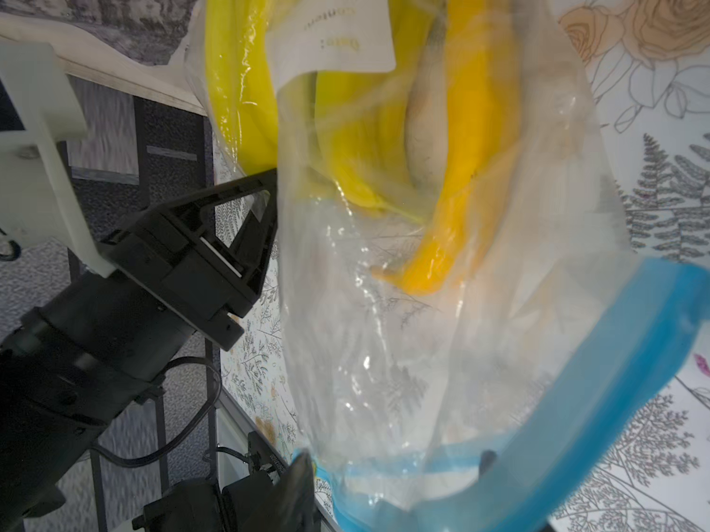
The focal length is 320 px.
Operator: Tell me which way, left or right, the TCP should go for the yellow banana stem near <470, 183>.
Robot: right
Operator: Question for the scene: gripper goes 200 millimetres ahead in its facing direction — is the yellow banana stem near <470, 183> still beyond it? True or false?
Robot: False
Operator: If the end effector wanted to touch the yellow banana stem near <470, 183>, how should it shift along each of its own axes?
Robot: Right 39 millimetres; up 60 millimetres; forward 103 millimetres
